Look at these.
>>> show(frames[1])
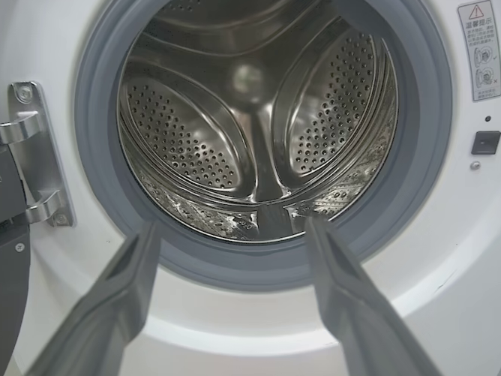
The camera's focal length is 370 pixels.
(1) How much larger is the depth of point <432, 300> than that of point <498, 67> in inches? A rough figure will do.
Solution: Point <432, 300> is 3 inches farther back.
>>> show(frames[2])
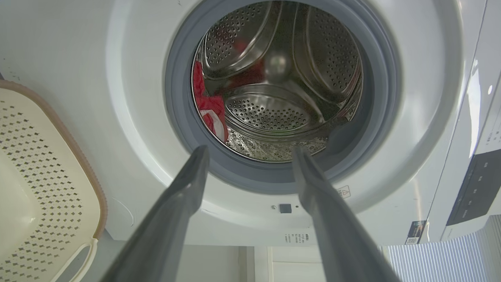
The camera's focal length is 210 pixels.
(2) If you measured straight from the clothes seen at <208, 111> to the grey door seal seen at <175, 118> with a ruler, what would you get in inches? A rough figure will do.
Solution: ~8 inches
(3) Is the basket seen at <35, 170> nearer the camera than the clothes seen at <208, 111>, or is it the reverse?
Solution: Closer: the basket
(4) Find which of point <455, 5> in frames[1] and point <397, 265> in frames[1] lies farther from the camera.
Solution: My answer is point <397, 265> in frames[1].
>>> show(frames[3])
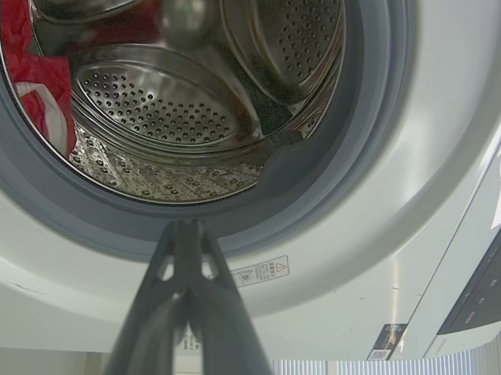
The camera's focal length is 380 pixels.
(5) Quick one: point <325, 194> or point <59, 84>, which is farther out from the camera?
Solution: Point <59, 84>, I'd say.
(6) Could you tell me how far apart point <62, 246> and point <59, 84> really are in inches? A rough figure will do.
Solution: I get 10 inches.
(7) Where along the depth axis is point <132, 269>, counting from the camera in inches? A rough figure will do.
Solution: Approximately 14 inches.
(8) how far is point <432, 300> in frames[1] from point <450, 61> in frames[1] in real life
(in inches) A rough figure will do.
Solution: I'd say 10 inches.
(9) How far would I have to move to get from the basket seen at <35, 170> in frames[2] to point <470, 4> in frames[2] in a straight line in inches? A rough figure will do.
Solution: About 27 inches.
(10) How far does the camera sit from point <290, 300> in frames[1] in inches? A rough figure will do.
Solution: Roughly 17 inches.
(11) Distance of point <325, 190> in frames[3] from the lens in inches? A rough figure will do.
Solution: Approximately 13 inches.
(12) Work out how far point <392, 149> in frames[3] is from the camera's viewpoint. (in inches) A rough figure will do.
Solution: The depth is 12 inches.
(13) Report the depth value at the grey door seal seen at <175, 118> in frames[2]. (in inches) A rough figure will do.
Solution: 14 inches.
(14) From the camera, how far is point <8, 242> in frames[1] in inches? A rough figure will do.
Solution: The depth is 12 inches.
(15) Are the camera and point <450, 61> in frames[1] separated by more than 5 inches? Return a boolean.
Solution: true
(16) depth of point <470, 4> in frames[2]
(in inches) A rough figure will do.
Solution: Point <470, 4> in frames[2] sits about 8 inches away.
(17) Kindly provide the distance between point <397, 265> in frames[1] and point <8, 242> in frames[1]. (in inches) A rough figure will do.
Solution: The distance is about 15 inches.
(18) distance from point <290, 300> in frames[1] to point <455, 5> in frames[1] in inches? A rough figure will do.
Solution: It's about 13 inches.
